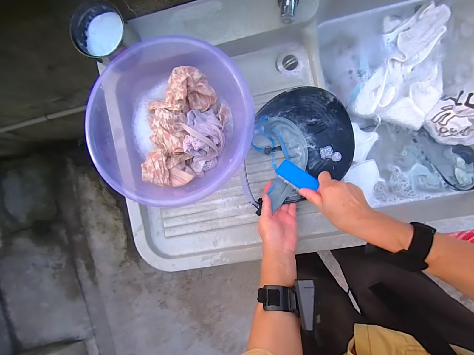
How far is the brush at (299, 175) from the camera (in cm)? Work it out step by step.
Opposite edges: (279, 165), (316, 190)
True size across the line of sight ~ 9.0 cm
Size in the image = sqrt((316 - 279)**2 + (190 - 165)**2) = 45 px
Focal length ~ 220 px
Depth = focal length * true size / size in the image = 220 * 9.0 / 45 = 44.0 cm
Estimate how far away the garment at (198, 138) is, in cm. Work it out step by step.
Opposite edges: (190, 110), (203, 174)
True size across the line of sight ~ 13.8 cm
Size in the image = sqrt((203 - 190)**2 + (174 - 110)**2) = 65 px
Depth = focal length * true size / size in the image = 220 * 13.8 / 65 = 46.7 cm
